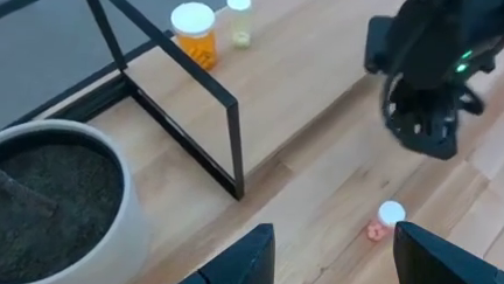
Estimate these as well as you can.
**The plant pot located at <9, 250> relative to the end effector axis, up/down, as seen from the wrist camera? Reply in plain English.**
The up/down move of the end effector in its own frame that lines it up with the plant pot is 3.5 in down.

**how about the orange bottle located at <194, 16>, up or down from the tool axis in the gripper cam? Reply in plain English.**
As shown by the wrist cam, the gripper reaches the orange bottle located at <194, 16> in aim by moving up.

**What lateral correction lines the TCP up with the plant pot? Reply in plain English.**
The horizontal offset in the image from the tool tip to the plant pot is 8.7 in left.

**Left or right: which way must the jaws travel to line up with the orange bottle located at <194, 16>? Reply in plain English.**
Measured against the claw, the orange bottle located at <194, 16> lies left.

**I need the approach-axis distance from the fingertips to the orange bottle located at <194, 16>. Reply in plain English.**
Along where the gripper points, the separation between its tips and the orange bottle located at <194, 16> is 13.3 in.

